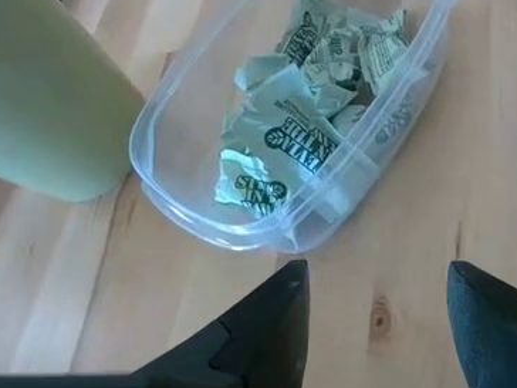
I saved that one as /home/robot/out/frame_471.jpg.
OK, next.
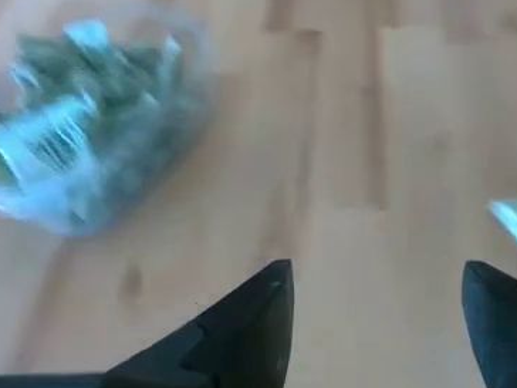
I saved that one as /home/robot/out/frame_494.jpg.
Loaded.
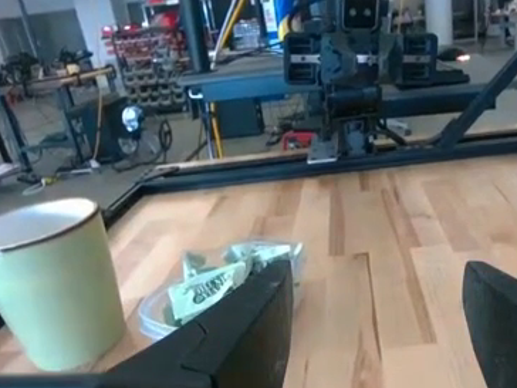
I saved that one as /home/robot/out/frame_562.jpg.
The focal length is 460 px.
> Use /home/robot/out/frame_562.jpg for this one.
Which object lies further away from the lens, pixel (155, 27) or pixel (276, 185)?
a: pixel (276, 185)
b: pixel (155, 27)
b
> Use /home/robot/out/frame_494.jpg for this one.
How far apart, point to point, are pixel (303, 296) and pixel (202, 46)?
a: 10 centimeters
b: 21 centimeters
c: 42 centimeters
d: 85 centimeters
b
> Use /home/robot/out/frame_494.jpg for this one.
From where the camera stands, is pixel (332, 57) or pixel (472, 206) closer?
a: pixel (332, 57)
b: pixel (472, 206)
b
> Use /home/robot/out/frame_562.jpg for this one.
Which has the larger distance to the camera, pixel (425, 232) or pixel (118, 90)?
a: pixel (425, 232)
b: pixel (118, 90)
b
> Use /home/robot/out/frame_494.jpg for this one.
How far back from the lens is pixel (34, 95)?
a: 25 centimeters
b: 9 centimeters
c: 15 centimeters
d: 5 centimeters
a
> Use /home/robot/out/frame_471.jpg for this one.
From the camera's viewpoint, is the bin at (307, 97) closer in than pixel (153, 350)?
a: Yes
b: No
a
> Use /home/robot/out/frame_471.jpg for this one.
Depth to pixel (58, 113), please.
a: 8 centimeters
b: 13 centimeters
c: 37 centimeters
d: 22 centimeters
d
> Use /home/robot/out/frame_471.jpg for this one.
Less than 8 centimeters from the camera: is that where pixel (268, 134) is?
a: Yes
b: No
b
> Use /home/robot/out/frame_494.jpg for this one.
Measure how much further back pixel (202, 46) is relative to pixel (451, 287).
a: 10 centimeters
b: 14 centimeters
b
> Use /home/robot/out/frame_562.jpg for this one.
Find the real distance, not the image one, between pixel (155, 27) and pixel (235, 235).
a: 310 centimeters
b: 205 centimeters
a
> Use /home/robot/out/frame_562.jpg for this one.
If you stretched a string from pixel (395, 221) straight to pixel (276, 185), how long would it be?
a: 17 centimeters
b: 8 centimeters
a
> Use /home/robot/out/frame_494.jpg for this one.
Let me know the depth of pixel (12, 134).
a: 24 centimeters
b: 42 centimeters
a
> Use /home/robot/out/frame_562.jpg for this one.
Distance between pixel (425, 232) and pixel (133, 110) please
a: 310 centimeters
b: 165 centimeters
a
